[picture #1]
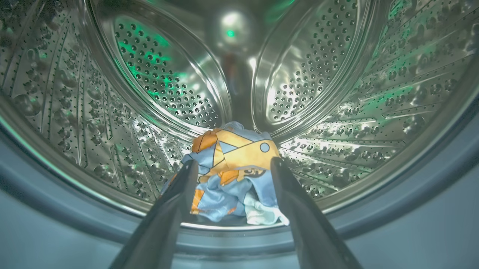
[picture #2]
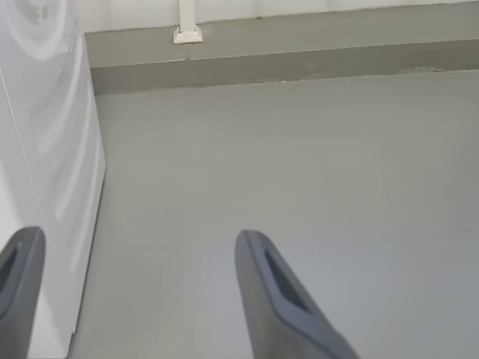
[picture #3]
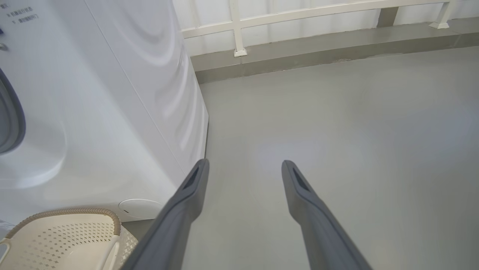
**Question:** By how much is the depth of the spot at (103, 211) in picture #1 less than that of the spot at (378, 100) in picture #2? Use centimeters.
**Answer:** 94.1 cm

